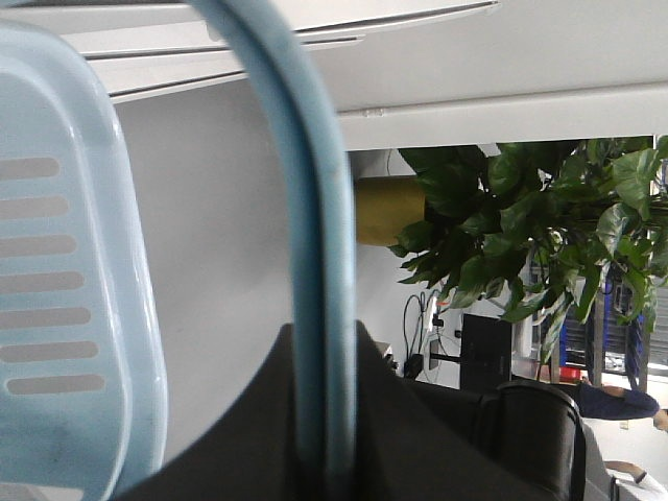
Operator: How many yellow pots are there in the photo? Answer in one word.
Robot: One
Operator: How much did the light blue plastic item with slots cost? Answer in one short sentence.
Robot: I can't tell its price from the photo.
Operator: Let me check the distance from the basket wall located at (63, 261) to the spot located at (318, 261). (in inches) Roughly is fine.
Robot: 8
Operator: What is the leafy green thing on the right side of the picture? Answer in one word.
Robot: Plant
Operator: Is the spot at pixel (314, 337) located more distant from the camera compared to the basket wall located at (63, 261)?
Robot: No
